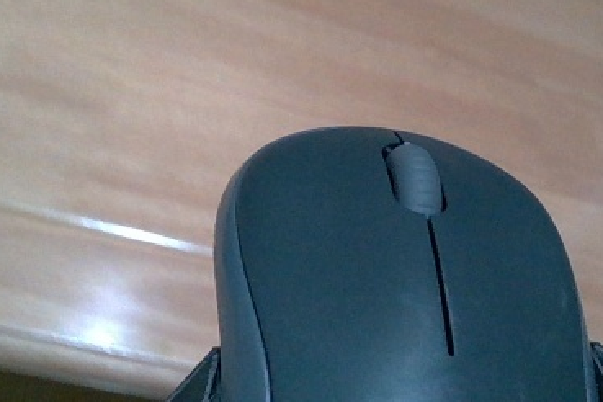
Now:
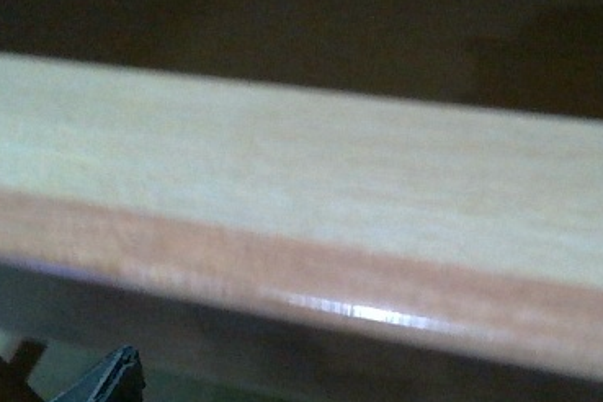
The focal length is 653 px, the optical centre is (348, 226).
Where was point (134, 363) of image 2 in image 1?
on the gripper
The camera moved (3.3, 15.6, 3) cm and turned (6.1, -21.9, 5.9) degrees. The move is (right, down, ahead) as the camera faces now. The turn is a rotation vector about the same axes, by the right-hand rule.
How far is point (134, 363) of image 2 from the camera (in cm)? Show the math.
In image 1: it moves with the camera, so can't triangulate
Depth by eye ≈ 9.9 cm
